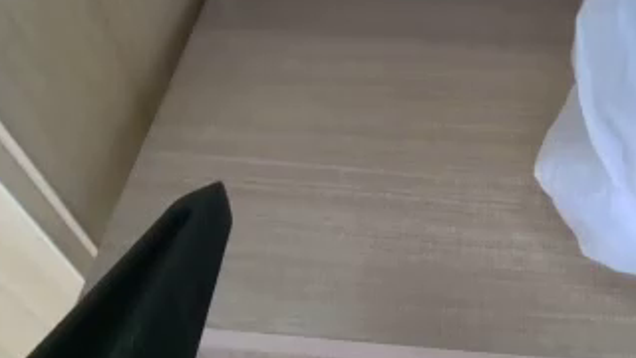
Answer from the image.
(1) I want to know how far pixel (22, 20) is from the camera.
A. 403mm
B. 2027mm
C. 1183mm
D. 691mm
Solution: A
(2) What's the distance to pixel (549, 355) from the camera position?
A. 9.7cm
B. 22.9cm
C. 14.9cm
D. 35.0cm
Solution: D
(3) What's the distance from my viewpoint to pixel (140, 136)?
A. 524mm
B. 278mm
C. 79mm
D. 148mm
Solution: A
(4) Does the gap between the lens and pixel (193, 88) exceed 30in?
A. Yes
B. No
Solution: B
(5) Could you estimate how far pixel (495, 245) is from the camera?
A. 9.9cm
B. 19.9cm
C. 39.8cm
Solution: C
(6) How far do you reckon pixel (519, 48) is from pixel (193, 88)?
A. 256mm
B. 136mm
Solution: A
